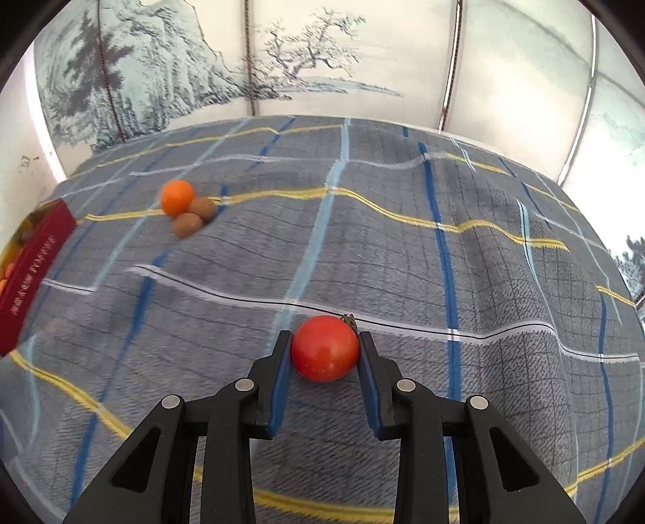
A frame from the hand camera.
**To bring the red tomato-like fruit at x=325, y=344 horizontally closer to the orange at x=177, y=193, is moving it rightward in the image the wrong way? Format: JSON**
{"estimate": "yes"}

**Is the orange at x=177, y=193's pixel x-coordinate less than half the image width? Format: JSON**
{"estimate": "yes"}

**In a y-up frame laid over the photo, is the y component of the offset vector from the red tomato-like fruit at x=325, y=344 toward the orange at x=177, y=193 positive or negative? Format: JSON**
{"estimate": "positive"}

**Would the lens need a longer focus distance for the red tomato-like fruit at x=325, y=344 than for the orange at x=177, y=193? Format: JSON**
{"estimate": "no"}

